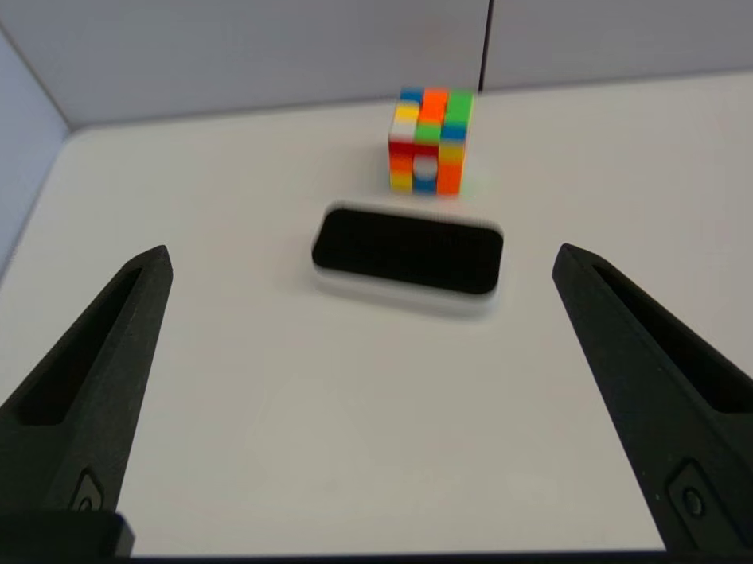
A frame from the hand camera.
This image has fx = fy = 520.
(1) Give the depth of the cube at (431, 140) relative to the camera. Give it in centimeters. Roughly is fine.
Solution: 37 centimeters or so.
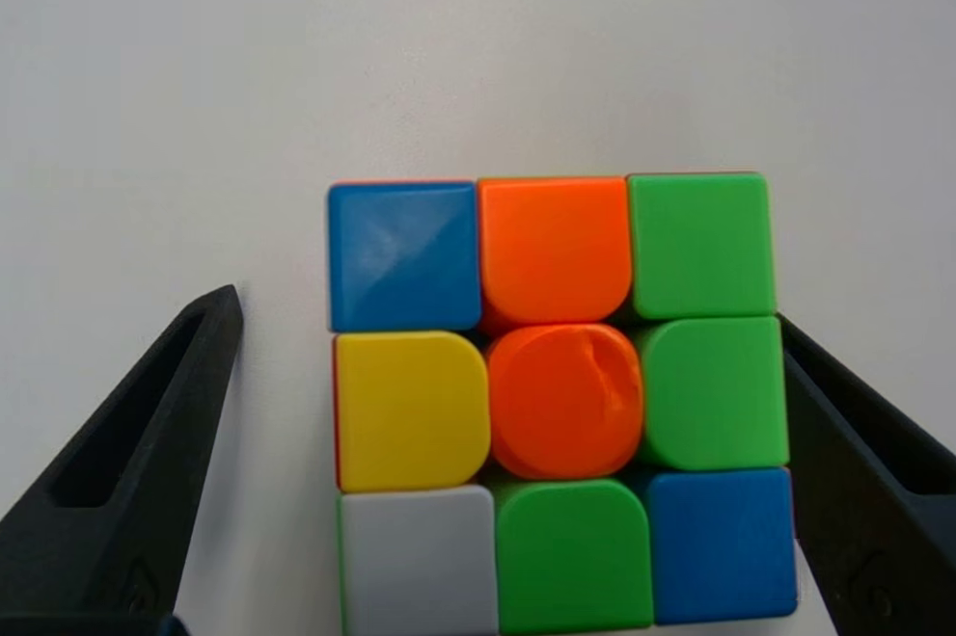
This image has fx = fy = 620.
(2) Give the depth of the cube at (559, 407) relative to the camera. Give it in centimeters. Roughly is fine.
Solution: 7 centimeters or so.
